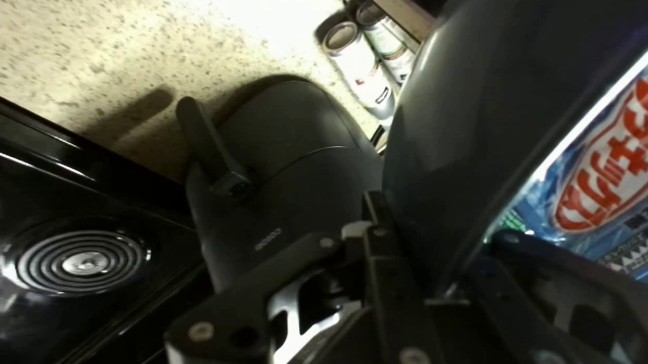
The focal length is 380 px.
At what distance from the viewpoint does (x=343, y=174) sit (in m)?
0.426

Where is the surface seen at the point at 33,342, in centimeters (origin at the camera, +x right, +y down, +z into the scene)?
(-48.6, 26.9, 63.8)

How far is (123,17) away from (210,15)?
9.0 centimetres

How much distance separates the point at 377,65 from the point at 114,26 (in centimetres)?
32.2

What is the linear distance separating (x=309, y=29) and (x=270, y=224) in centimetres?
26.4

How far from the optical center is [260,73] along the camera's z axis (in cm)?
51.6

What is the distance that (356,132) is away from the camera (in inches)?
20.72

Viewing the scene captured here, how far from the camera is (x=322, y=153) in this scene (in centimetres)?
44.4

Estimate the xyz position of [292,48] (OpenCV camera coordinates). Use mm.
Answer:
(-42, -178, 510)

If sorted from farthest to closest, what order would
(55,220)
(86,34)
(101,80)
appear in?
1. (55,220)
2. (101,80)
3. (86,34)

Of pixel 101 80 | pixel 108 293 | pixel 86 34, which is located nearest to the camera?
pixel 86 34

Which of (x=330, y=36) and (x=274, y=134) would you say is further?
(x=330, y=36)

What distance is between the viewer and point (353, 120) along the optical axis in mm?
601

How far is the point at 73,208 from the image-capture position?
0.481 m

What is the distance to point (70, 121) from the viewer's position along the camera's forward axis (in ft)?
1.502

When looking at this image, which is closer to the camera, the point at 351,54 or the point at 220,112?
the point at 351,54

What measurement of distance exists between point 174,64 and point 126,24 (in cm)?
6.6

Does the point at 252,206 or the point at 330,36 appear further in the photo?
the point at 330,36

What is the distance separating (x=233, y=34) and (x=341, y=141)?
0.607 feet

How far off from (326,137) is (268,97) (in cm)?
10.4

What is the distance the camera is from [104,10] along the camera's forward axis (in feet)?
1.290

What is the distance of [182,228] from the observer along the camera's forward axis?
58.2 centimetres

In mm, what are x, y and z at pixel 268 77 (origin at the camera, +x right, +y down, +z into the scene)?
(-76, -144, 526)
